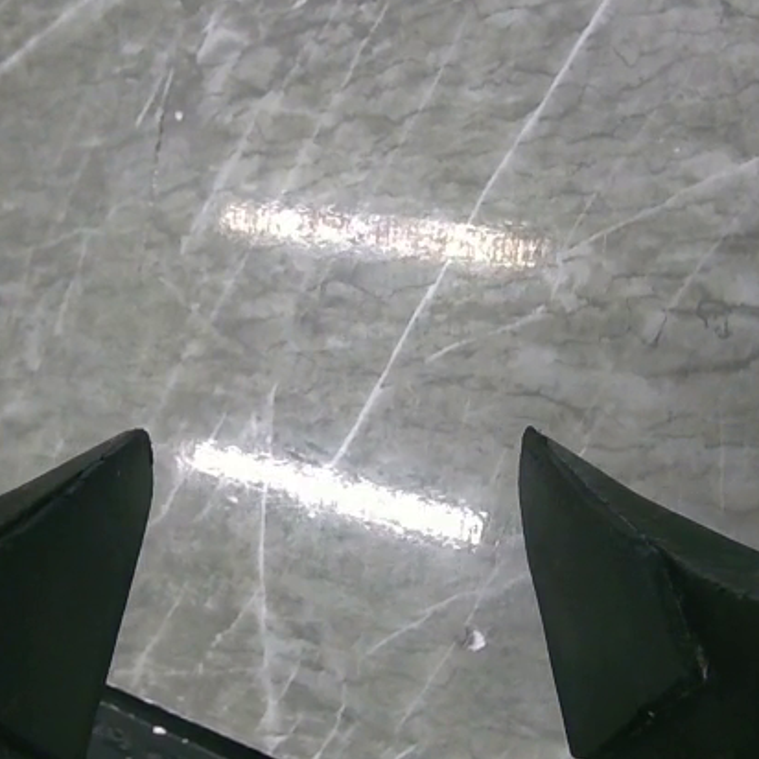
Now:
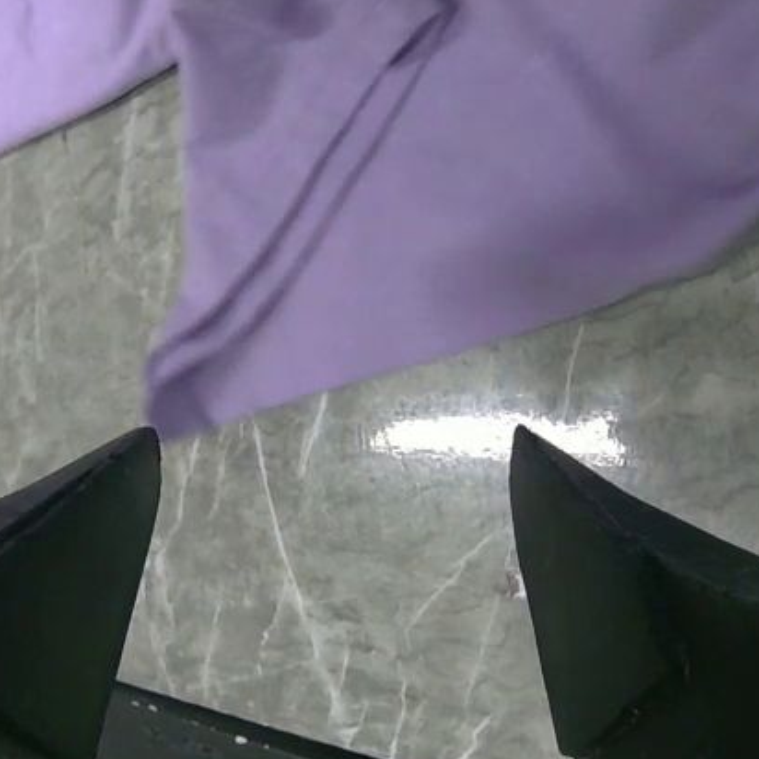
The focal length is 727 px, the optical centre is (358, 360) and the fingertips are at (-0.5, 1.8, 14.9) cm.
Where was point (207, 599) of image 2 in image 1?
[167, 593]
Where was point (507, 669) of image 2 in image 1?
[443, 708]
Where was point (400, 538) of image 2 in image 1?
[379, 579]
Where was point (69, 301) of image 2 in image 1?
[109, 290]
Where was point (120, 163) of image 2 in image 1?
[209, 190]
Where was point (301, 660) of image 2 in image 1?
[247, 666]
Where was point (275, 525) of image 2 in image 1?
[261, 542]
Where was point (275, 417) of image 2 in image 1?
[291, 448]
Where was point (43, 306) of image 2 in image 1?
[79, 286]
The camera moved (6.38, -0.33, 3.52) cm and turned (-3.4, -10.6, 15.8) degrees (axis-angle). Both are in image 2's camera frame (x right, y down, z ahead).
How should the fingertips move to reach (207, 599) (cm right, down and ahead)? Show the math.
Same point in image 1: (167, 593)
Lens distortion: small
Corrected for the turn = (167, 593) rotated by (3.4, 10.6, -15.8) degrees = (367, 565)
Parallax in x = 367 - 207 = 160 px
Pixels from centre = 367 - 358 = 9 px
Depth = (focal length · move right - pixels from centre · move ahead) / parallax = (727 · 6.38 - 9 · 3.52) / 160 = (4638.26 - 31.68) / 160 = 4606.58 / 160 = 28.8 cm
Right of the camera = (x - centre x) · depth / focal length = (207 - 358) · 28.8 / 727 = -6.0 cm
Down from the camera = (y - centre y) · depth / focal length = (599 - 360) · 28.8 / 727 = 9.5 cm
From the fingertips = (right, down, depth) - fingertips = (-6.0, 9.5, 28.8) - (-0.5, 1.8, 14.9) = (-5.5, 7.7, 13.9) cm
Between the fingers? no
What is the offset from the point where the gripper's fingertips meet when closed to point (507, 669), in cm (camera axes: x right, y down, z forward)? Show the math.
Same point in image 1: (443, 708)
Lens distortion: small
Corrected for the turn = (443, 708) rotated by (3.4, 10.6, -15.8) degrees = (668, 618)
Parallax in x = 668 - 507 = 161 px
Pixels from centre = 668 - 358 = 310 px
Depth = (focal length · move right - pixels from centre · move ahead) / parallax = (727 · 6.38 - 310 · 3.52) / 161 = (4638.26 - 1091.2) / 161 = 3547.06 / 161 = 22.0 cm
Right of the camera = (x - centre x) · depth / focal length = (507 - 358) · 22.0 / 727 = 4.5 cm
Down from the camera = (y - centre y) · depth / focal length = (669 - 360) · 22.0 / 727 = 9.4 cm
From the fingertips = (right, down, depth) - fingertips = (4.5, 9.4, 22.0) - (-0.5, 1.8, 14.9) = (5.0, 7.6, 7.1) cm
Between the fingers? no
